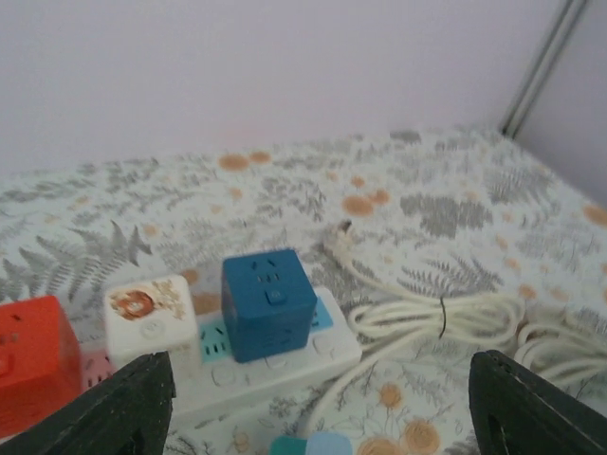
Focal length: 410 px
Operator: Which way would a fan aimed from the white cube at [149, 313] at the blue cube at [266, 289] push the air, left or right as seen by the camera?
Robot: right
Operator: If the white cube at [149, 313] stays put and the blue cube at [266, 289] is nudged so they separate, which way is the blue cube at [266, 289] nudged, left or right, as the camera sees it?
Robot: right
